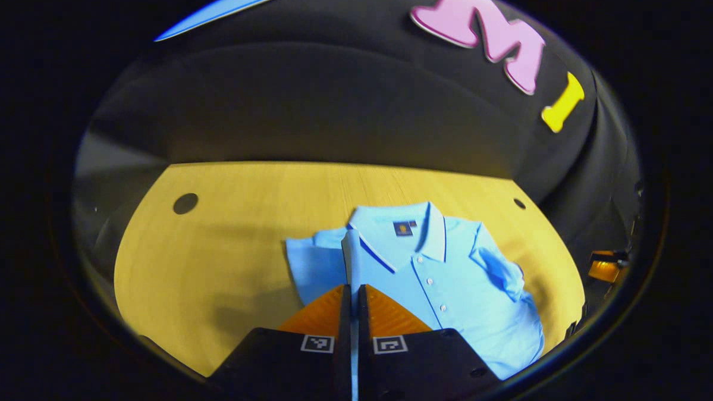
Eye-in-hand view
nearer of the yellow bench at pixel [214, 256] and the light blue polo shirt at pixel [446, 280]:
The yellow bench.
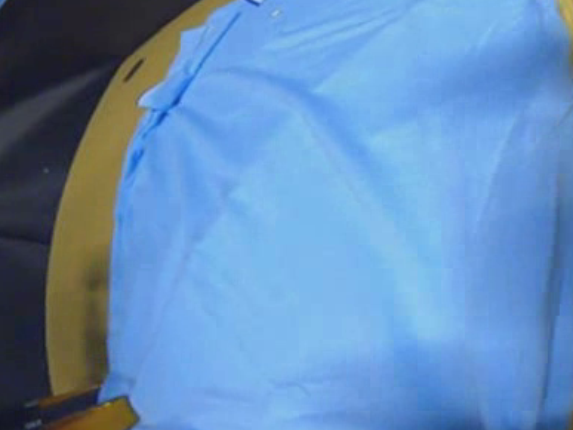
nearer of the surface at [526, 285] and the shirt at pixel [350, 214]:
The surface at [526, 285].
